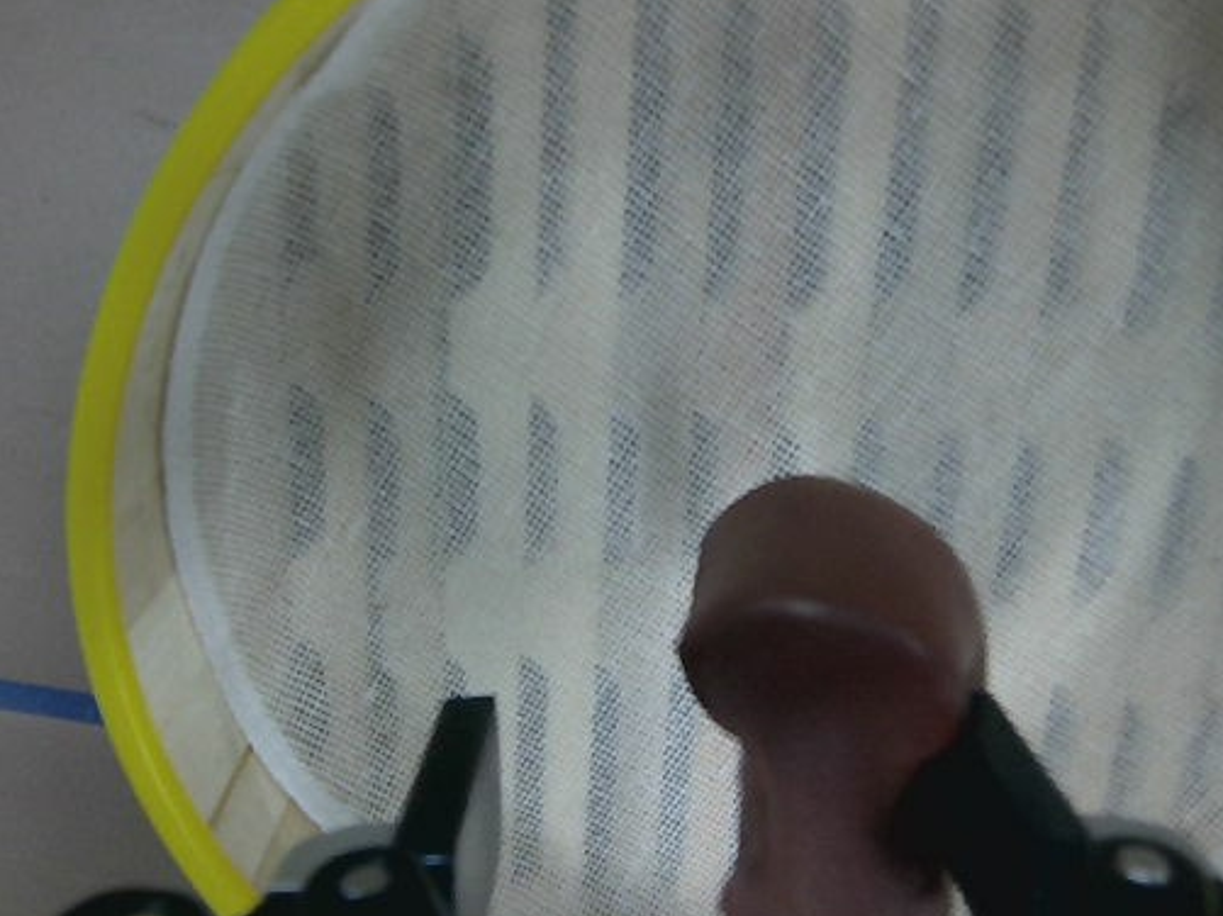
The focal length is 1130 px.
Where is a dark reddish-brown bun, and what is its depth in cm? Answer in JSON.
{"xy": [831, 600], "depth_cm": 13.7}
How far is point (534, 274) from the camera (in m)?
0.186
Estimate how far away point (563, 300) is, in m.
0.187
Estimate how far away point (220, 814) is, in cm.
18.0
